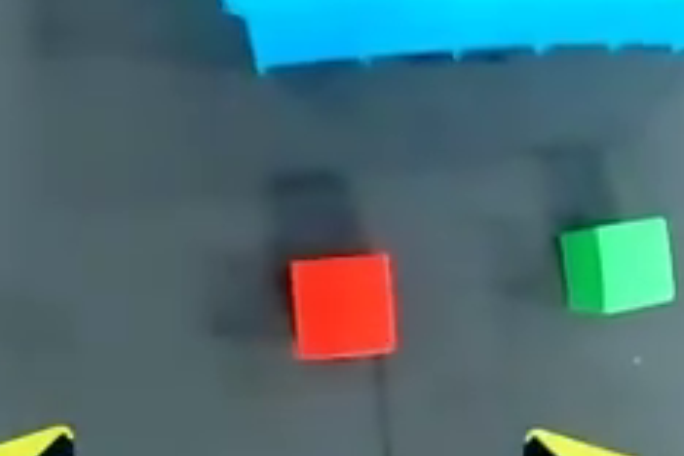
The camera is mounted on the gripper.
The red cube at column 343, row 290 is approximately 30 mm in width.
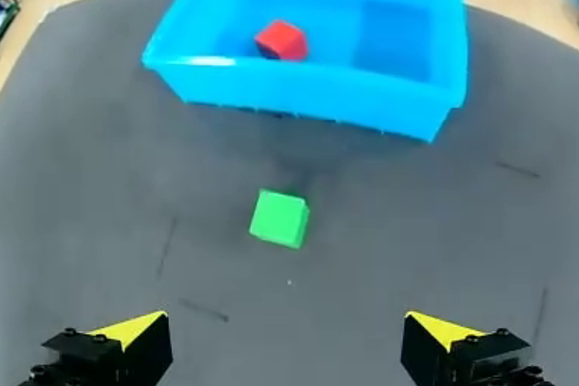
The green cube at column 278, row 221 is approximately 35 mm in width.
